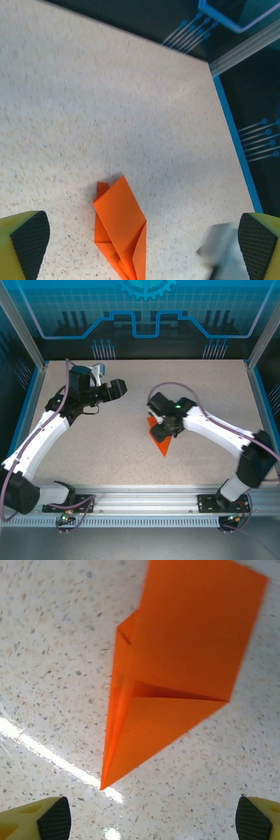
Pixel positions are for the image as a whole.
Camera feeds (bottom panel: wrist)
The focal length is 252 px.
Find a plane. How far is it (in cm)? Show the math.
Pixel: (174, 675)
Edge pixels: (113, 657), (230, 696)
Span in pixels = sqrt((230 - 113)^2 + (696 - 657)^2) = 123 px
Real span ≈ 10.6 cm
Distance = focal length * real span / span in pixels = 252 * 10.6 / 123 = 21.7 cm
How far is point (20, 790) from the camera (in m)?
0.216
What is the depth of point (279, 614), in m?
0.210
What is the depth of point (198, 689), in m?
0.208
